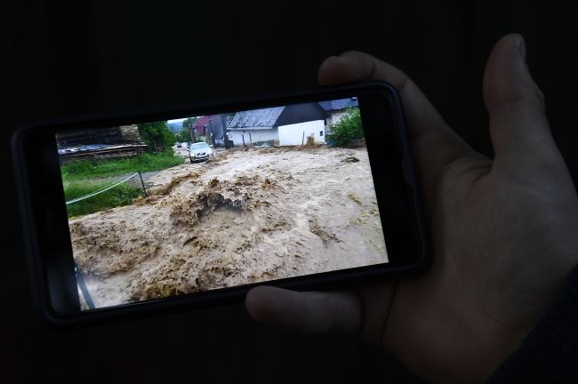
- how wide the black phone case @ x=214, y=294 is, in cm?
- Close to 7.3 centimetres.
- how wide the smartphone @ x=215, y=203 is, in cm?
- Close to 7.5 centimetres.
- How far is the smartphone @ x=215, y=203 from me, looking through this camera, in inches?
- That's 9.6 inches.
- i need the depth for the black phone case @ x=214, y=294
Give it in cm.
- About 23.6 centimetres.
